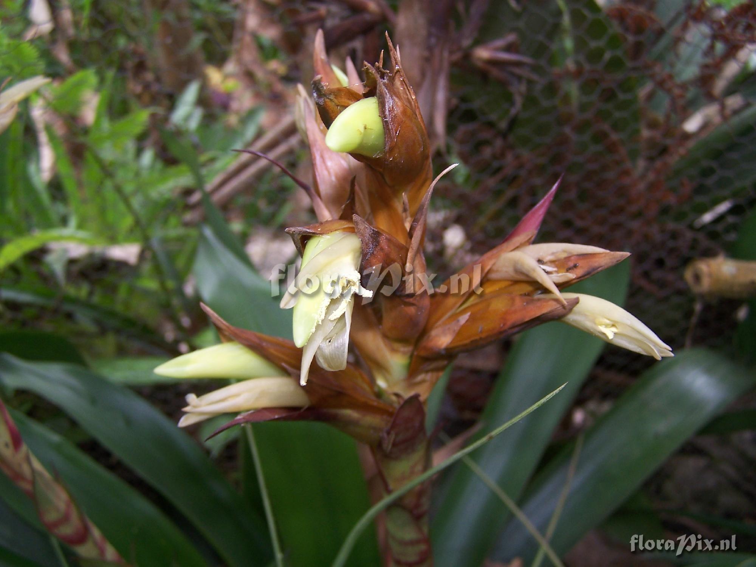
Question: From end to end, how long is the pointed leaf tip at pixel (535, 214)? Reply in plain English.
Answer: Somewhere around 25 mm.

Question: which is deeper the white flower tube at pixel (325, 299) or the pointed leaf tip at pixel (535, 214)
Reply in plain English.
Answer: The more distant is the pointed leaf tip.

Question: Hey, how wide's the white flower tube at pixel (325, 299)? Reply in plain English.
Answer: 20 mm, roughly.

